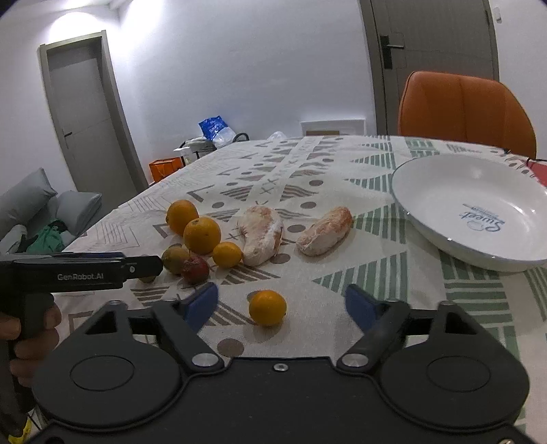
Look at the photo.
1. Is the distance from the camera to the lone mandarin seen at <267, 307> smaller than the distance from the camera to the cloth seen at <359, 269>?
yep
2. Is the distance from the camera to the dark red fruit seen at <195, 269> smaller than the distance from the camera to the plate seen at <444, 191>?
yep
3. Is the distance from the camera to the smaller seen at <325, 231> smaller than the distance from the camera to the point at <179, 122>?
yep
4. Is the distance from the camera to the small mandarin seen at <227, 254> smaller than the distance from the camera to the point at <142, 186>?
yep
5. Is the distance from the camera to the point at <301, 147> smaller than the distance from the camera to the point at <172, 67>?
yep
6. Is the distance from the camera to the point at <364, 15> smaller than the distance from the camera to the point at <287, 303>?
nope
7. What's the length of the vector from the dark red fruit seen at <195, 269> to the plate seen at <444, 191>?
279 mm
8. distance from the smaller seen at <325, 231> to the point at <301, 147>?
327 mm
